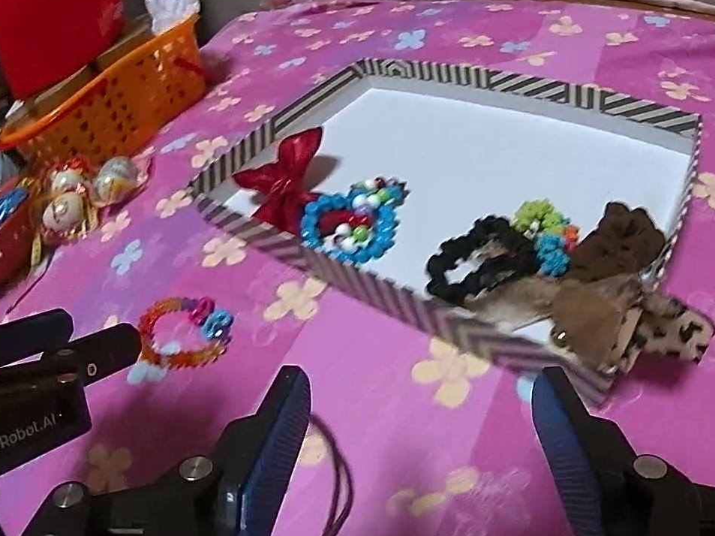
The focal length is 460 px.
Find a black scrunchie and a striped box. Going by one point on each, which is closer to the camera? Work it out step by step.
Black scrunchie: pixel (520, 259), depth ≈ 22.8 cm
Striped box: pixel (520, 354), depth ≈ 19.6 cm
Depths: 19.6 < 22.8
Closer: striped box
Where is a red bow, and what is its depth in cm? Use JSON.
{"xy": [278, 178], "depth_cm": 33.4}
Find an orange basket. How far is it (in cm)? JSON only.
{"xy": [140, 86], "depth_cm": 49.0}
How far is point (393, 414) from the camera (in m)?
0.212
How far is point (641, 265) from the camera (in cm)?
22.1
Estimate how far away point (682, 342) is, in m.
0.149
